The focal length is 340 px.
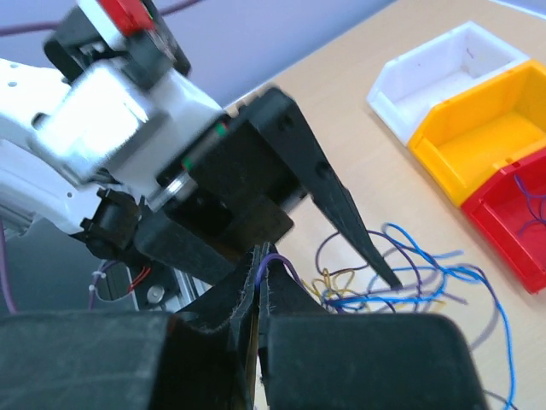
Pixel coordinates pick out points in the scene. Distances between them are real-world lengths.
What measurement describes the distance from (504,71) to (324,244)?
326 mm

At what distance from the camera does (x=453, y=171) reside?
0.421 metres

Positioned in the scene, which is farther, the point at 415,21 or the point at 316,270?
the point at 415,21

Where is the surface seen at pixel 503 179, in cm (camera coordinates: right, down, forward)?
(25.4, -3.1, 37.0)

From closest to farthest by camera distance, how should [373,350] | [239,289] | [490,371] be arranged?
1. [373,350]
2. [239,289]
3. [490,371]

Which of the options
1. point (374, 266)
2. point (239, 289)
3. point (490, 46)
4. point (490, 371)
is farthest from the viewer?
point (490, 46)

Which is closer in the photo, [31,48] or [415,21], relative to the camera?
[31,48]

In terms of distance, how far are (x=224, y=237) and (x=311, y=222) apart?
1.035ft

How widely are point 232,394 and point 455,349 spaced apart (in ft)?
0.155

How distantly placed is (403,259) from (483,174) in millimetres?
136

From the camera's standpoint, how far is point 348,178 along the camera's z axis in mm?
521

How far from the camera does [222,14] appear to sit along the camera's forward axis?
0.633 meters

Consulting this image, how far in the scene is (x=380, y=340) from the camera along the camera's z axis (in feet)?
0.105

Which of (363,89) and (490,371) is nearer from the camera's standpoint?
(490,371)

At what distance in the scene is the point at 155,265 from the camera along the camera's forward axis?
541 mm

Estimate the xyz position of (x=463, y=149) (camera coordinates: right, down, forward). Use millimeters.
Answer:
(272, -84, 482)

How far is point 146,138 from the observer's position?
0.153 meters

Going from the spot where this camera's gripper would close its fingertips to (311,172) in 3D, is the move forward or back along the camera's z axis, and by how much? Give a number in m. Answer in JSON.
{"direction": "forward", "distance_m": 0.023}

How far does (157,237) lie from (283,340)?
0.141m

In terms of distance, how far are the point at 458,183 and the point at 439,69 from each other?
0.227 m

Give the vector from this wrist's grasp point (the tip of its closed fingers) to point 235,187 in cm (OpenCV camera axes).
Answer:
(-1.6, -3.0, 3.2)

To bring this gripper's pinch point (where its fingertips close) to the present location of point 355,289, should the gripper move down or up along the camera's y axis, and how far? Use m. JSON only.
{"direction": "down", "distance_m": 0.086}

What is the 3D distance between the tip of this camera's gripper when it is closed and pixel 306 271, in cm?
32.4

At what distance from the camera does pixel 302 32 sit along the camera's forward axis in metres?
0.727

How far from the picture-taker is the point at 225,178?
0.175m

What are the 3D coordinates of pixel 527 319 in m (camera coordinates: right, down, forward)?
(0.270, 0.120, 0.356)

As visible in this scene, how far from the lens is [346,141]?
1.840 feet
